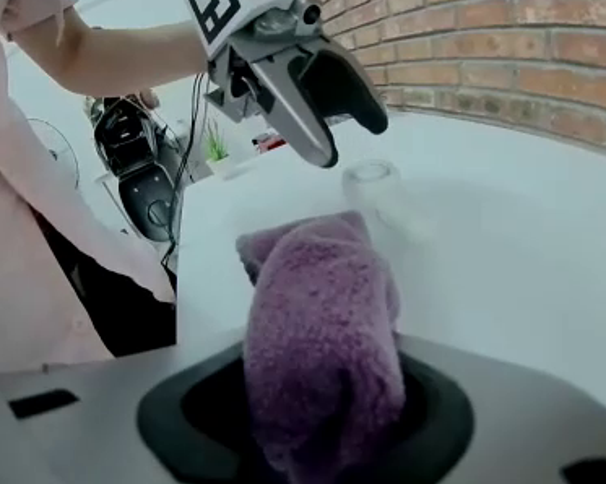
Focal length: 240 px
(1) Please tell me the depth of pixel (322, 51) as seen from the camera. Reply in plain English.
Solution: The camera sees pixel (322, 51) at a depth of 18.0 centimeters.
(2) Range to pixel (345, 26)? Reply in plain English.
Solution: The camera depth at pixel (345, 26) is 56.4 centimeters.
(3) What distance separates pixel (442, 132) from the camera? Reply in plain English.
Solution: Looking through the camera, pixel (442, 132) is about 40.7 centimeters away.
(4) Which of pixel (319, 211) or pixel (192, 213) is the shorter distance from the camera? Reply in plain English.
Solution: Of pixel (192, 213) and pixel (319, 211), the one nearer the lens is pixel (319, 211).
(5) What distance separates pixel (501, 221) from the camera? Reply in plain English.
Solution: Pixel (501, 221) is at a depth of 20.6 centimeters.
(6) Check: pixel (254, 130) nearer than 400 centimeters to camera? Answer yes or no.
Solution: Yes
